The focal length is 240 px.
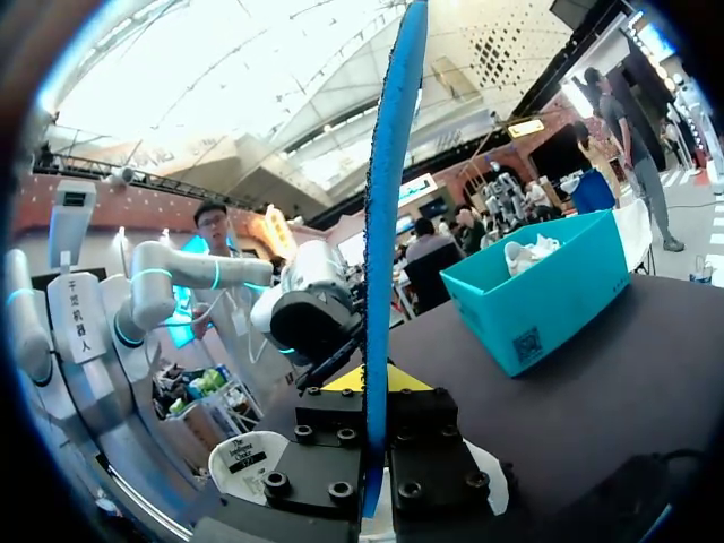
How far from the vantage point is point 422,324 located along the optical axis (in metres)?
0.763

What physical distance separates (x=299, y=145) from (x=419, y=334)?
241.93 inches

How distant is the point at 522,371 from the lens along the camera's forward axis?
0.923ft

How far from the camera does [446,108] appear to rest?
5045mm

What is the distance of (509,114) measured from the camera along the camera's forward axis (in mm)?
4868

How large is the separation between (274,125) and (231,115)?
3.824 ft

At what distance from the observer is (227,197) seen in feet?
16.037

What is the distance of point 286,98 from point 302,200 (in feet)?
11.585

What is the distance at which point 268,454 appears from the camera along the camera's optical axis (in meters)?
0.135

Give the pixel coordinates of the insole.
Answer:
(385, 248)

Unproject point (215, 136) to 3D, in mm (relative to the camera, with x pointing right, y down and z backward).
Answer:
(-3245, -2844, -3305)

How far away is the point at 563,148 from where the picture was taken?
12.097ft

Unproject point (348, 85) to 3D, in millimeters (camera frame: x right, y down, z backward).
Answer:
(-661, -4443, -4131)

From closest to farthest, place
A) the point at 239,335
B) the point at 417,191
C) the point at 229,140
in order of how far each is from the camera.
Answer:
the point at 239,335
the point at 229,140
the point at 417,191

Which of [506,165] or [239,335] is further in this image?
[506,165]

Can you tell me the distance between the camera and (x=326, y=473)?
0.157ft

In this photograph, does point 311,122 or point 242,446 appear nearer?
point 242,446

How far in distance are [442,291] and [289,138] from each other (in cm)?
535.0
